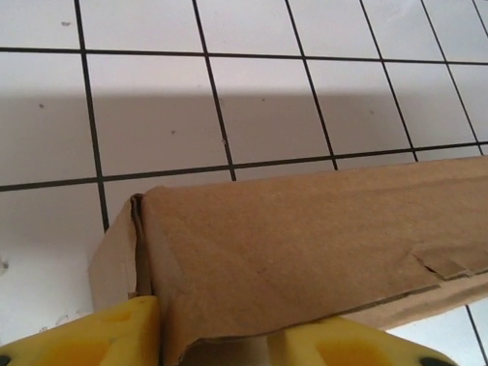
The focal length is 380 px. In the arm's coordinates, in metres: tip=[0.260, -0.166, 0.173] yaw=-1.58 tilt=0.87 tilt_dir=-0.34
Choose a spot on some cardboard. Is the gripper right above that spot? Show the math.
Cardboard: pixel (386, 247)
Where the gripper would land: (213, 316)
Gap right in the image ≈ 0.047 m
Gap up in the image ≈ 0.018 m
Image right, in the arm's axes = (cos(yaw), sin(yaw)) = (cos(-1.58), sin(-1.58)) = (-0.009, -1.000)
Image up, in the arm's axes = (-sin(yaw), cos(yaw)) = (1.000, -0.009)
Move = gap right × image right + gap up × image up = 0.047 × (-0.009, -1.000) + 0.018 × (1.000, -0.009) = (0.018, -0.047) m
Target = tip + move = (0.260, -0.166) + (0.018, -0.047) = (0.278, -0.213) m
Length of the move = √(0.018² + (-0.047)²) = 0.050 m
Lined up (within 0.02 m)? 0.050 ≥ 0.02, so no
